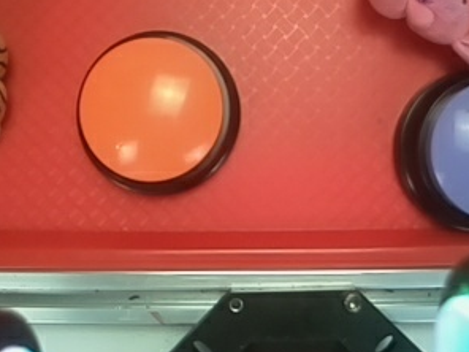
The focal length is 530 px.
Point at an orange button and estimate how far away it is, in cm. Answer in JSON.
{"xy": [159, 102], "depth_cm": 25.0}
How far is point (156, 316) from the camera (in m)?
0.275
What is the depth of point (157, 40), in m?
0.253
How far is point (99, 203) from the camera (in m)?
0.280
